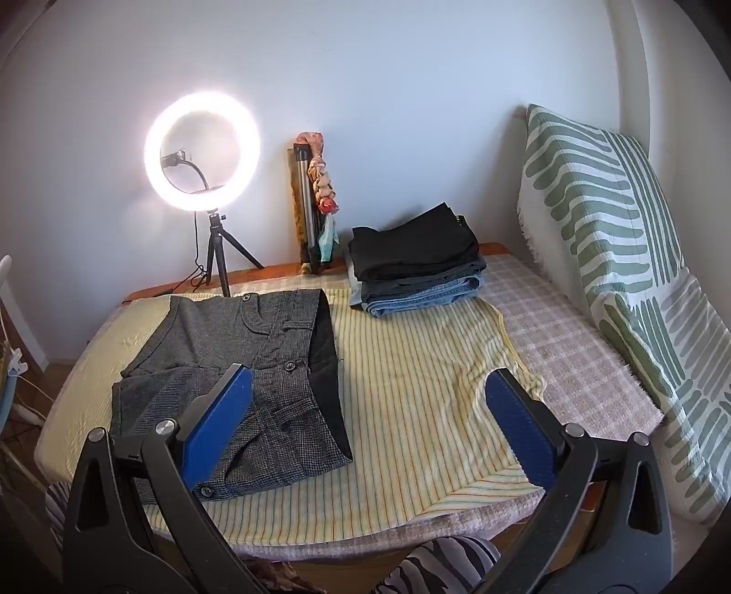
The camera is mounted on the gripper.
> Compare the depth of the spot at <514, 215> and the spot at <455, 100>. Which is farther?
a: the spot at <514, 215> b: the spot at <455, 100>
a
> Give the depth of the spot at <158, 356> relative to the camera.
a: 22cm b: 39cm
b
> The spot at <498, 230> — depth?
a: 43cm b: 80cm c: 23cm
b
> Depth reading at the spot at <249, 228>?
a: 69cm b: 42cm
a
